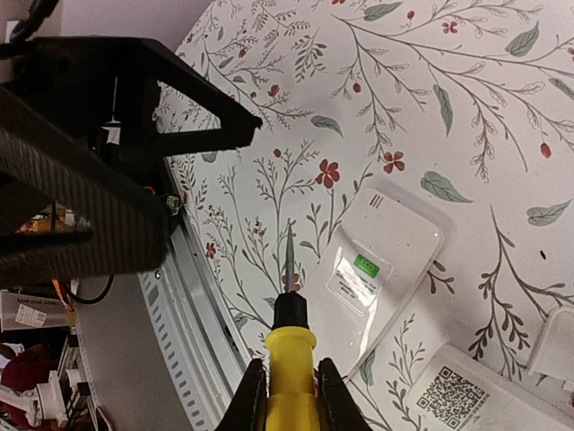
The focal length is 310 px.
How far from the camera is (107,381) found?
399 mm

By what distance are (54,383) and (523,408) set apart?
3.237ft

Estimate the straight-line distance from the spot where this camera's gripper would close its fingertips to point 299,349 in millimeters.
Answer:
8

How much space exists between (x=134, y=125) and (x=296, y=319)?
12.2 cm

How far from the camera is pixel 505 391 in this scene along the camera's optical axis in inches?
3.88

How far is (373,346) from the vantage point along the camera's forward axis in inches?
6.42

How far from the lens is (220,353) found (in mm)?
239

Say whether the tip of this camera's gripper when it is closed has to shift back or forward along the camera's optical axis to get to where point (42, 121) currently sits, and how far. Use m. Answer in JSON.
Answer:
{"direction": "back", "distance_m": 0.047}

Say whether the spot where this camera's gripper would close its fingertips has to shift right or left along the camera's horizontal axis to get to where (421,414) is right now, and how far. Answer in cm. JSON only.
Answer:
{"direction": "right", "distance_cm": 6.5}

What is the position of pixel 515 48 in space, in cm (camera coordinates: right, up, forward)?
(13.6, 9.9, 13.0)

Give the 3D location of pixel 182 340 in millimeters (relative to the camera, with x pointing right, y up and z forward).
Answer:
(-104, -125, 273)

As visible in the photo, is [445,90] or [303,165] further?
[303,165]

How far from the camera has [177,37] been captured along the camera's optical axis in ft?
1.34

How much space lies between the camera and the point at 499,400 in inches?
3.88

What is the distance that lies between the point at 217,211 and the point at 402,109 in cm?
17.4

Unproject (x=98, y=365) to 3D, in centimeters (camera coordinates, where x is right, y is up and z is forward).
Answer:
(-33.9, -26.9, 42.9)

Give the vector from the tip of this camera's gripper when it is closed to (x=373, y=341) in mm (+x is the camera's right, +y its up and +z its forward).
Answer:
(48, -22, 70)

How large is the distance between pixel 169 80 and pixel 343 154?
0.12m

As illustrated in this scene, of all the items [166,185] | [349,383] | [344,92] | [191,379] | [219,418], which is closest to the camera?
[349,383]

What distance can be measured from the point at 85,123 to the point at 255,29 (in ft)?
0.76

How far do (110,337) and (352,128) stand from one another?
44.6 cm

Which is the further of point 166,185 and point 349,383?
point 166,185

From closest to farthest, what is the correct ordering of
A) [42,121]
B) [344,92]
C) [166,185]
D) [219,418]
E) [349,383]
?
[42,121], [349,383], [344,92], [219,418], [166,185]

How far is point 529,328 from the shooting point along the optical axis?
0.369 ft

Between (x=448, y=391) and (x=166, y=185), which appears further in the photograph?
(x=166, y=185)

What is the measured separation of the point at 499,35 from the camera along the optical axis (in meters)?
0.14

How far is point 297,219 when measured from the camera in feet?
0.69
